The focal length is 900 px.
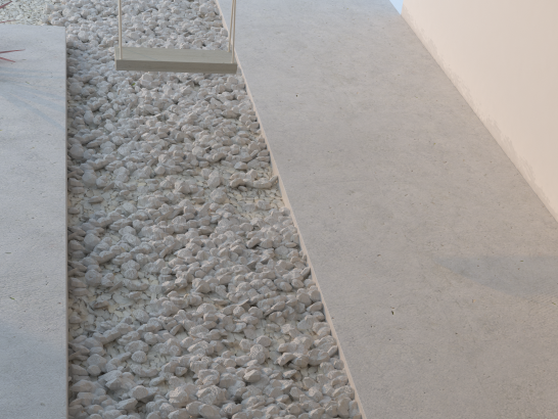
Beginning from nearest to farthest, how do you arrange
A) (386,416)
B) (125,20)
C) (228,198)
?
1. (386,416)
2. (228,198)
3. (125,20)

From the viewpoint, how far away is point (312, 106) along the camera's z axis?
170 inches

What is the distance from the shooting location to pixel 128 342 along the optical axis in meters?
2.79

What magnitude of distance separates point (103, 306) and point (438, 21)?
2762mm

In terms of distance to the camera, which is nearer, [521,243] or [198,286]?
[198,286]

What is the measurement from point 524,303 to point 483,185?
83cm

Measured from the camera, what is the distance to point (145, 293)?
3.05 meters

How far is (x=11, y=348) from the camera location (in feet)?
8.47

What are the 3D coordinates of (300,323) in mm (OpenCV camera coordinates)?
(72, 376, 2971)

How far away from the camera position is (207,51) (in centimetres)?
372

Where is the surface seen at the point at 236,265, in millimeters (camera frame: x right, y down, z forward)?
(-148, 196, 3179)

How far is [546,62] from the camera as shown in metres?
3.76

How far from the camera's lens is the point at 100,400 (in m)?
2.54

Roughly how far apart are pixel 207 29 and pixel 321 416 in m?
3.06

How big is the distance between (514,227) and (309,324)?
107 cm

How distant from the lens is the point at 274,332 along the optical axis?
2.93 m

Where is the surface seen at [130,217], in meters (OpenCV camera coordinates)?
(-0.55, 0.03, 3.39)

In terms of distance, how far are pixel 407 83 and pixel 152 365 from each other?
2.46 metres

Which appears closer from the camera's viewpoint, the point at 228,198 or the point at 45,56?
the point at 228,198

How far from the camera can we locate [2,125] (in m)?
3.72

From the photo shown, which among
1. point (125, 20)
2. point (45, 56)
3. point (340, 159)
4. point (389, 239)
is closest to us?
point (389, 239)

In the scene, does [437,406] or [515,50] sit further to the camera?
[515,50]

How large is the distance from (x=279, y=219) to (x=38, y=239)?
35.7 inches
